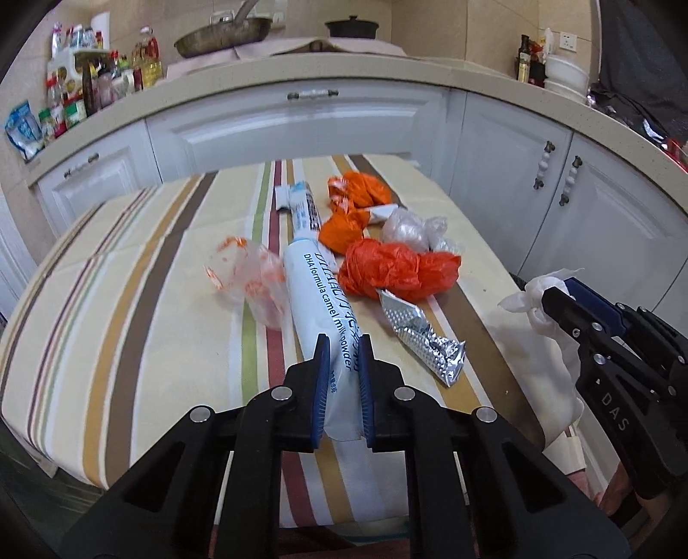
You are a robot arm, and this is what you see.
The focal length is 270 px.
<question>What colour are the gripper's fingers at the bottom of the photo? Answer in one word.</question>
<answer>Black</answer>
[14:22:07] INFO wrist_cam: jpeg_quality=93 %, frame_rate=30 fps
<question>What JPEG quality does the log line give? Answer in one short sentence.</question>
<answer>The JPEG quality is 93 %.</answer>
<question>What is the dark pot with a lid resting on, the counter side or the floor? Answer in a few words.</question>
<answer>On the counter side</answer>
<question>Is the surface at 437,330 less than 0.12 m from the camera? Answer yes or no.</question>
<answer>no</answer>
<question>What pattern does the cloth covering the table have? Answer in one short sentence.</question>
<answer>The cloth has coloured stripes on a cream background.</answer>
